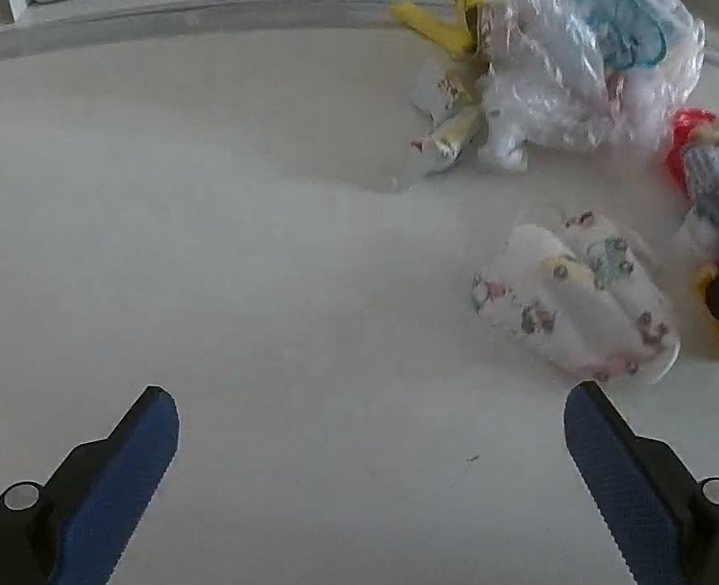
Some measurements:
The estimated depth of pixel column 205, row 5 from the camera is 0.301 meters.
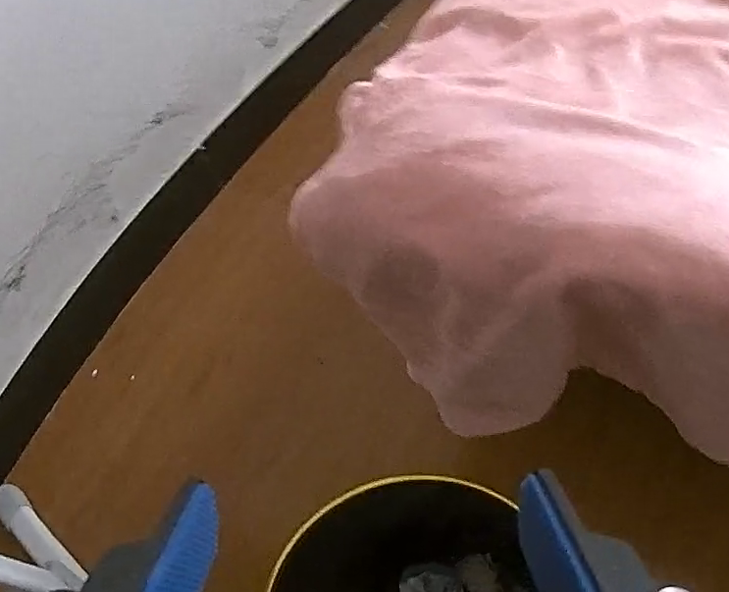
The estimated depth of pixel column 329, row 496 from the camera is 0.708 meters.
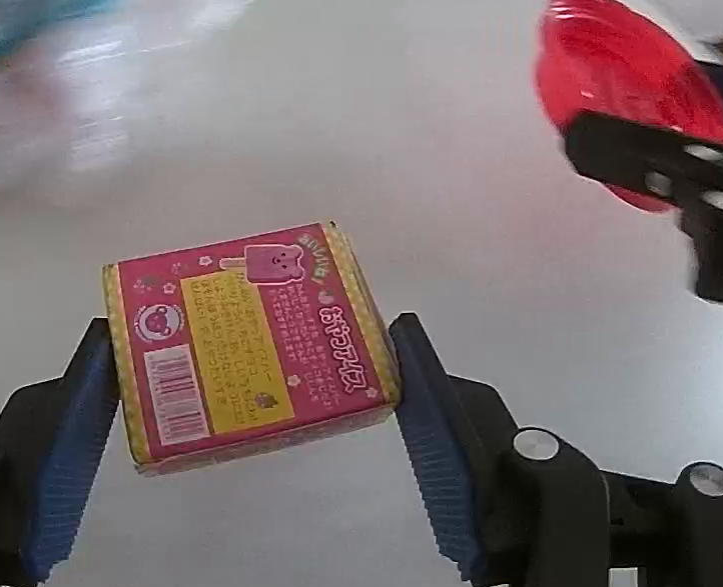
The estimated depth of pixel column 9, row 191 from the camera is 0.170 meters.
